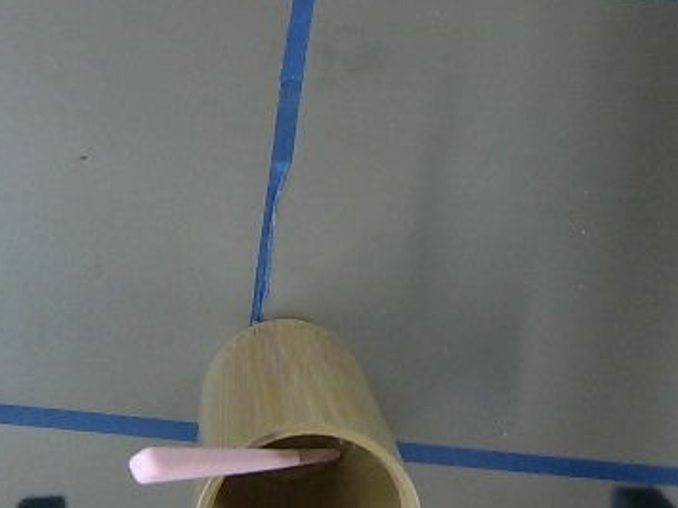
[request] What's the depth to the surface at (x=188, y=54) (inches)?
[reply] around 15.8 inches
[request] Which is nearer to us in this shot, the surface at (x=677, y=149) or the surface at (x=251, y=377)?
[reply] the surface at (x=251, y=377)
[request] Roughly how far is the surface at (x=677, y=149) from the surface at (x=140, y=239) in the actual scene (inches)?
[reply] around 10.3 inches
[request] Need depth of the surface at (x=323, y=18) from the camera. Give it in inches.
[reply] around 15.9 inches
